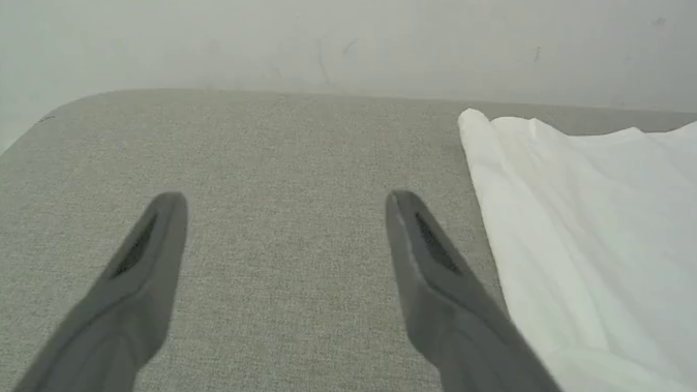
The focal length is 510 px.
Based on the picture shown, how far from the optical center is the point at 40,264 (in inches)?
12.69

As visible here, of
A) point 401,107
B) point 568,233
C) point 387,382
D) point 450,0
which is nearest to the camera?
point 387,382

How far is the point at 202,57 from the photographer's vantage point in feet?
2.00

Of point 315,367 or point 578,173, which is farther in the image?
point 578,173

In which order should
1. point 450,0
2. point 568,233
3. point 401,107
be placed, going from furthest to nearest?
point 450,0 → point 401,107 → point 568,233

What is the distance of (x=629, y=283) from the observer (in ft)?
0.99

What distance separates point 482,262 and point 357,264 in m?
0.07

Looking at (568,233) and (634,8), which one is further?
(634,8)

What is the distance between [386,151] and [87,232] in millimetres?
229

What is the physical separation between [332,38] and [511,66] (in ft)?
0.70

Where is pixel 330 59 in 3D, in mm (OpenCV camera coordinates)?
(-23, -166, 602)

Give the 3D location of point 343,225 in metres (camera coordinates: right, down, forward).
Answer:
(-0.004, 0.019, 0.341)

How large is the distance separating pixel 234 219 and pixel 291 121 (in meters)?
0.13

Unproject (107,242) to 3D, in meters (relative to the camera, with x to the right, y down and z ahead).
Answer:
(-0.166, 0.033, 0.340)

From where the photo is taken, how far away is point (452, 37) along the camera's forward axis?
0.58 metres

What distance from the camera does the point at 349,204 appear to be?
1.171 ft

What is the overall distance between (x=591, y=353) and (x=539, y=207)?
95 millimetres

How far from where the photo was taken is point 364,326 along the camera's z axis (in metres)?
0.29

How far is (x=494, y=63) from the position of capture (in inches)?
23.40

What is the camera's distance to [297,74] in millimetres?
617

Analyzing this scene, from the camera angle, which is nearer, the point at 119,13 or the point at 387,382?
the point at 387,382

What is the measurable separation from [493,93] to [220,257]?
0.42 meters

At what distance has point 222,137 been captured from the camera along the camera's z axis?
42.8 cm
